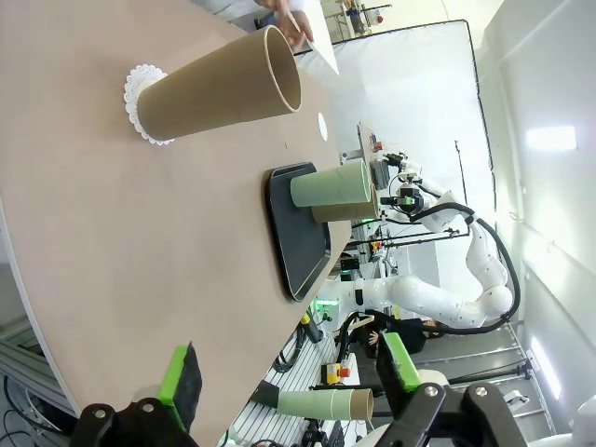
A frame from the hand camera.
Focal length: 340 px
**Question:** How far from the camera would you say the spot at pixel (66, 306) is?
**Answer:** 0.22 meters.

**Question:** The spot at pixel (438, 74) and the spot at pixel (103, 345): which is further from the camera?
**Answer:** The spot at pixel (438, 74).

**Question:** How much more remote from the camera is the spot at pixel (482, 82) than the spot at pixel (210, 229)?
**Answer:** 2.98 meters.

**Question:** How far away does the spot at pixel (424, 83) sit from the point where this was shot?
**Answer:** 3.22 meters.

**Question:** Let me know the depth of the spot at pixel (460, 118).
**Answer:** 3.29 meters.

